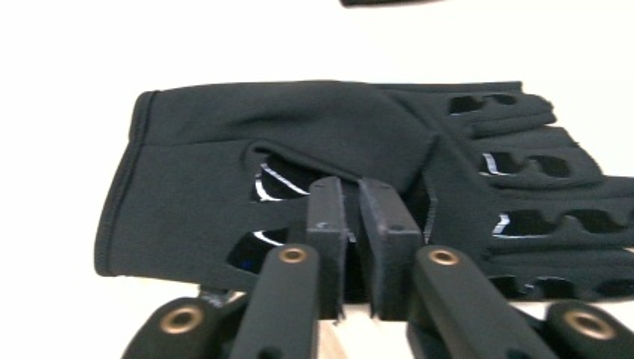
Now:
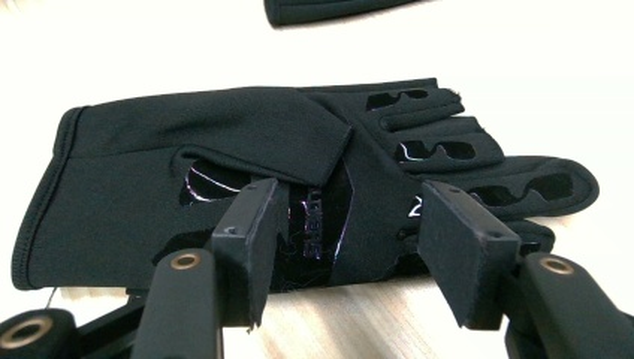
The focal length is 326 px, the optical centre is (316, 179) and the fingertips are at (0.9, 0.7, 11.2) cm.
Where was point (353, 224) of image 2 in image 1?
[433, 236]
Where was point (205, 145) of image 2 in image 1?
[278, 141]
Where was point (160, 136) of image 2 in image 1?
[233, 128]
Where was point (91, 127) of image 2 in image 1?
[164, 114]
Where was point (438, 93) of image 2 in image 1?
[527, 100]
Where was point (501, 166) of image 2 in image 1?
[600, 187]
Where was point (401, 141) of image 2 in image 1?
[488, 151]
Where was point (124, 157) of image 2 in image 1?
[196, 148]
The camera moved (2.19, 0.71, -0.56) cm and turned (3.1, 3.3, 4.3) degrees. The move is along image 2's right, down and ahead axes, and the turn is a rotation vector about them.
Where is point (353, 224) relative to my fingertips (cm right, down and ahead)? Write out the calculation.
Match in image 1: (433, 236)
Lens distortion: small
Without the rotation = (433, 236) rotated by (-3.1, -3.3, -4.3) degrees = (418, 245)
Shift in x = 418 - 353 = 65 px
Pixels from centre = 418 - 316 = 102 px
Depth = (focal length * move right - pixels from centre * move ahead) / shift = (326 * 2.19 - 102 * (-0.56)) / 65 = (713.94 - (-57.12)) / 65 = 771.06 / 65 = 11.9 cm
Right of the camera = (x - centre x) * depth / focal length = (353 - 316) * 11.9 / 326 = 1.4 cm
Down from the camera = (y - centre y) * depth / focal length = (224 - 179) * 11.9 / 326 = 1.6 cm
From the fingertips = (right, down, depth) - fingertips = (1.4, 1.6, 11.9) - (0.9, 0.7, 11.2) = (0.5, 0.9, 0.7) cm
Would the fingertips close on that exact spot? maybe
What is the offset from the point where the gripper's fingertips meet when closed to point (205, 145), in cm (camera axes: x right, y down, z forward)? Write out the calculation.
Match in image 1: (278, 141)
Lens distortion: small
Without the rotation = (278, 141) rotated by (-3.1, -3.3, -4.3) degrees = (257, 162)
Shift in x = 257 - 205 = 52 px
Pixels from centre = 257 - 316 = -59 px
Depth = (focal length * move right - pixels from centre * move ahead) / shift = (326 * 2.19 - (-59) * (-0.56)) / 52 = (713.94 - 33.04) / 52 = 680.9 / 52 = 13.1 cm
Right of the camera = (x - centre x) * depth / focal length = (205 - 316) * 13.1 / 326 = -4.5 cm
Down from the camera = (y - centre y) * depth / focal length = (145 - 179) * 13.1 / 326 = -1.4 cm
From the fingertips = (right, down, depth) - fingertips = (-4.5, -1.4, 13.1) - (0.9, 0.7, 11.2) = (-5.4, -2.1, 1.9) cm
Would the fingertips close on that exact spot? no
